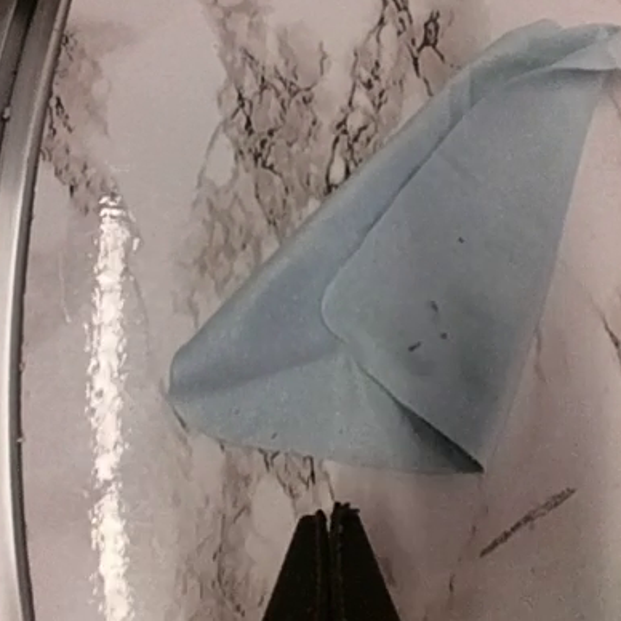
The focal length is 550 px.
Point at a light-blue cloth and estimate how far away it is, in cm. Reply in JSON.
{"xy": [372, 346], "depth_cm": 12.2}
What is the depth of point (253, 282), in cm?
12.3
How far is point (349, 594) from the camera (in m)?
0.07
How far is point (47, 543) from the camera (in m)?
0.11
